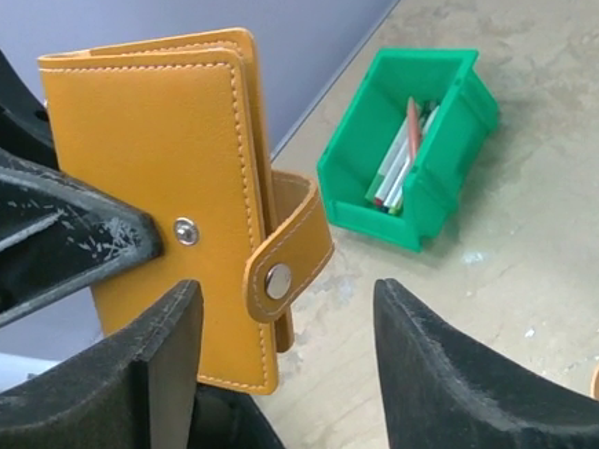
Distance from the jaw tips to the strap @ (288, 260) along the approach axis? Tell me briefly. It's 1.9 centimetres.
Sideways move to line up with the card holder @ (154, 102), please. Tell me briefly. Probably 3.6 centimetres left.
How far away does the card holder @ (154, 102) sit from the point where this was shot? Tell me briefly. Around 16.4 centimetres.
